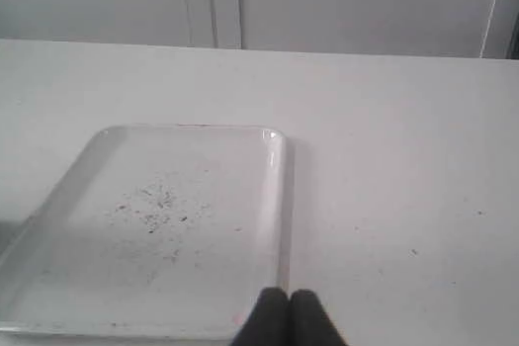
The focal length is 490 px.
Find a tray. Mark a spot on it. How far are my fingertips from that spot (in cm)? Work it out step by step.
Where the fingertips would meet: at (286, 325), depth ≈ 12.0 cm
Tray: at (275, 208), depth ≈ 40.5 cm
Forward = object depth - fingertip depth = 40.5 - 12.0 = 28.5 cm
Right of the fingertips ≈ -1.0 cm
Down from the fingertips ≈ -2.2 cm
Total distance = sqrt(forward^2 + right^2 + down^2) = sqrt(28.5^2 + (-1.0)^2 + (-2.2)^2) = 28.6 cm
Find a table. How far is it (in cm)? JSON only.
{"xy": [448, 178], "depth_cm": 44.6}
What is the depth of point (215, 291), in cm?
33.5
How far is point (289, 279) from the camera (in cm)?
34.5
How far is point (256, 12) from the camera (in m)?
1.14
